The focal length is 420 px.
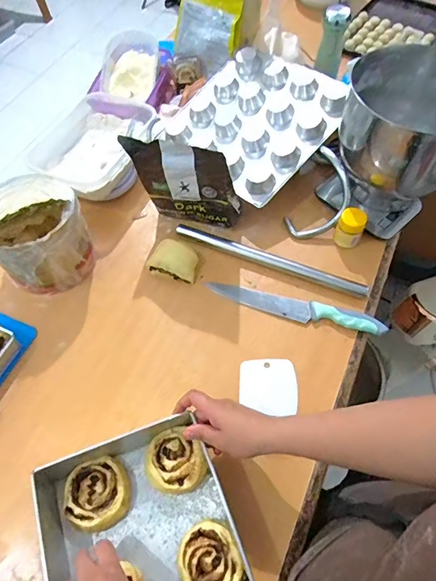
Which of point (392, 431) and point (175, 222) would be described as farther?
point (175, 222)

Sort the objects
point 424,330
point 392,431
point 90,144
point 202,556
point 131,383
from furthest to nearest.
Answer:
1. point 424,330
2. point 90,144
3. point 131,383
4. point 202,556
5. point 392,431

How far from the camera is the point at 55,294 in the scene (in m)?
0.698

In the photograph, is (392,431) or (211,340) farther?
(211,340)

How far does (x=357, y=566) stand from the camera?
1.131 ft

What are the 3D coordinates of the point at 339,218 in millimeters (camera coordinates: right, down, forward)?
(210, -124, 719)

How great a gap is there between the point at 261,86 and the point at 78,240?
0.485 m

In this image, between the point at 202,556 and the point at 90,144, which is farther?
the point at 90,144

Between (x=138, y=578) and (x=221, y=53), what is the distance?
0.931m

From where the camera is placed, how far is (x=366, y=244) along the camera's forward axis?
74.2 centimetres

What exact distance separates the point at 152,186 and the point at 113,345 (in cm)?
27.0

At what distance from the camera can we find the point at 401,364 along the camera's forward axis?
119.8cm

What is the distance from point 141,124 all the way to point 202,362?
49.6 cm

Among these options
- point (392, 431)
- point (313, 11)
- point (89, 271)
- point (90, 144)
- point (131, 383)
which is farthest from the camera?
point (313, 11)

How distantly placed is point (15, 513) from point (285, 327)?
1.511 ft

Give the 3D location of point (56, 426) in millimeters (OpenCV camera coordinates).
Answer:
(-233, 196, 599)

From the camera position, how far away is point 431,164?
2.319 ft

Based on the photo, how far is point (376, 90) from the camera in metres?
0.718

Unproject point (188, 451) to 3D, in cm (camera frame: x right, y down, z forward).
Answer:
(-3.9, 21.2, 54.6)

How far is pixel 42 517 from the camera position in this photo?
477mm

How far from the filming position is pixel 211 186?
0.658m

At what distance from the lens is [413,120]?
29.95 inches

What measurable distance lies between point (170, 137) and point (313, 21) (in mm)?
672
